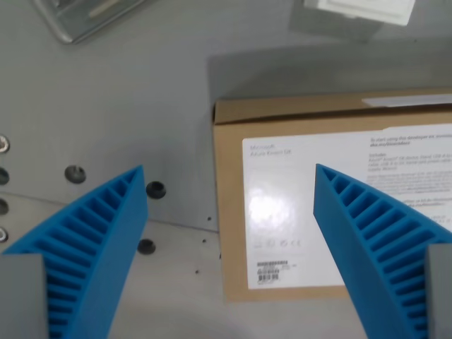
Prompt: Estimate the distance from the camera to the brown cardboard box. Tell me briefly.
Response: Roughly 29.2 centimeters.

